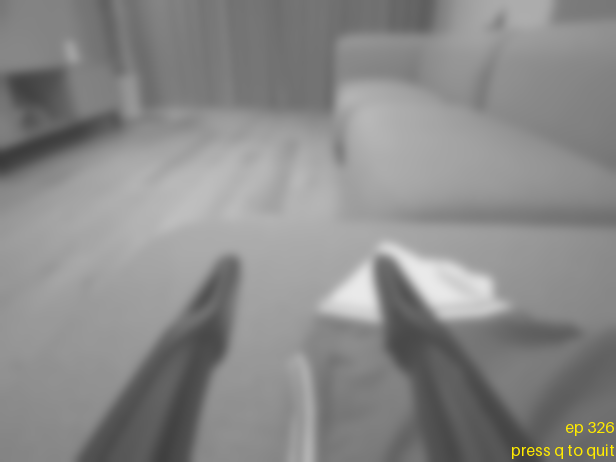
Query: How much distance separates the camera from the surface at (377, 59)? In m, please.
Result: 2.65 m
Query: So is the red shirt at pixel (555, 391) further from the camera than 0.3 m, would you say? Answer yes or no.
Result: no
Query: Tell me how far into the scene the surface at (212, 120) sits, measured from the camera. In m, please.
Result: 2.94 m
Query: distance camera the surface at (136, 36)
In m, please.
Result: 3.29 m
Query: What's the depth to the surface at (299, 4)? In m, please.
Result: 3.15 m
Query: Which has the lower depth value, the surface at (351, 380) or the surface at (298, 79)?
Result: the surface at (351, 380)
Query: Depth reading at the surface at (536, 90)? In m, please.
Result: 1.13 m
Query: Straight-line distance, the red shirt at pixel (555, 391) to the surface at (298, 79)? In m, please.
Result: 3.66 m
